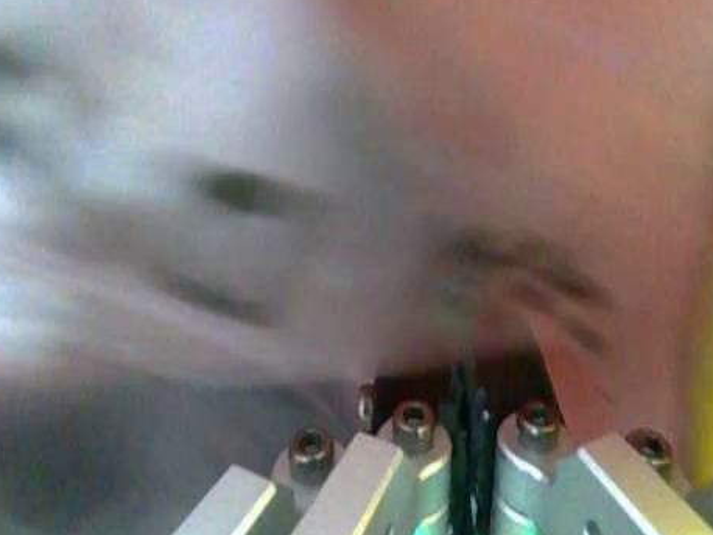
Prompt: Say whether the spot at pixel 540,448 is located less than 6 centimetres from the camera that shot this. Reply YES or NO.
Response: NO

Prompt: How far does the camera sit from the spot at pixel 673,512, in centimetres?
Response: 6.1 centimetres

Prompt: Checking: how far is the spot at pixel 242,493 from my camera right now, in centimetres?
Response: 7.7 centimetres

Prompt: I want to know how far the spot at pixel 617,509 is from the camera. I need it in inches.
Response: 2.5 inches

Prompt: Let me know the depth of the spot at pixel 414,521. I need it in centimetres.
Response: 8.5 centimetres

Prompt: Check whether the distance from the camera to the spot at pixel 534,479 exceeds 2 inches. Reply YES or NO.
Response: YES

